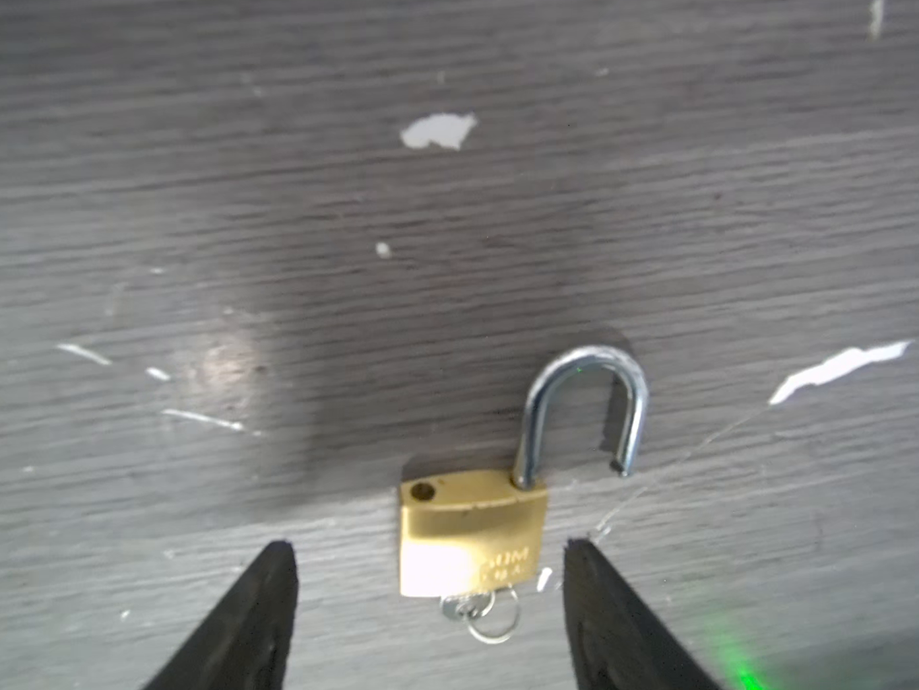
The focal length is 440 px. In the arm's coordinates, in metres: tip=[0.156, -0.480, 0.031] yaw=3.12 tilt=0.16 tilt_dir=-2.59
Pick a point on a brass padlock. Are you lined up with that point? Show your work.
Brass padlock: pixel (472, 516)
Spot straight below the gripper: (416, 539)
Error right in the image ≈ 0.012 m
Error up in the image ≈ 0.005 m
Image right, in the arm's axes = (cos(yaw), sin(yaw)) = (cos(3.12), sin(3.12)) = (-1.000, 0.022)
Image up, in the arm's axes = (-sin(yaw), cos(yaw)) = (-0.022, -1.000)
Move = error right · image right + error up · image up = 0.012 · (-1.000, 0.022) + 0.005 · (-0.022, -1.000) = (-0.012, -0.005) m
Target = tip + move = (0.156, -0.480) + (-0.012, -0.005) = (0.144, -0.485) m
Distance to move = √((-0.012)² + (-0.005)²) = 0.013 m
Lined up (within 0.02 m)? 0.013 < 0.02, so yes
